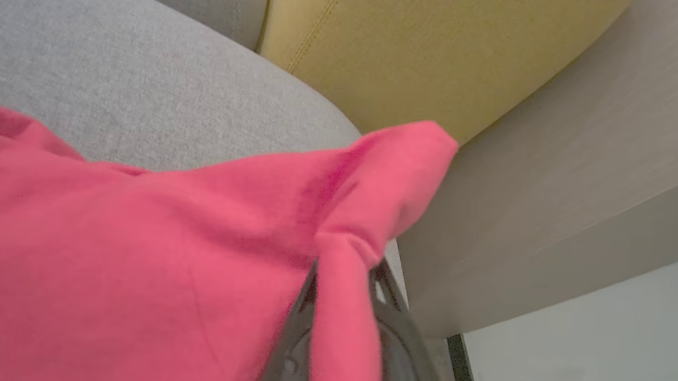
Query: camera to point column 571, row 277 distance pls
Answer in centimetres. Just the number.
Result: 49.0
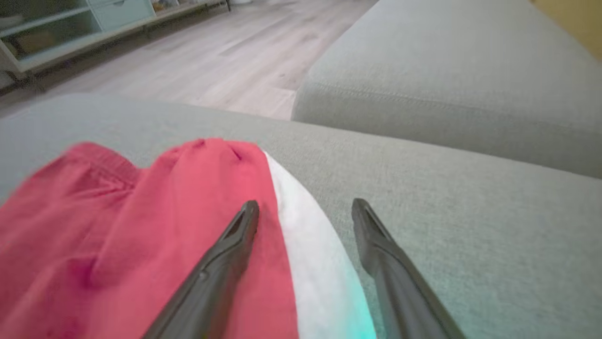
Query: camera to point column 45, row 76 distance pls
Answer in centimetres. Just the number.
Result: 152.0
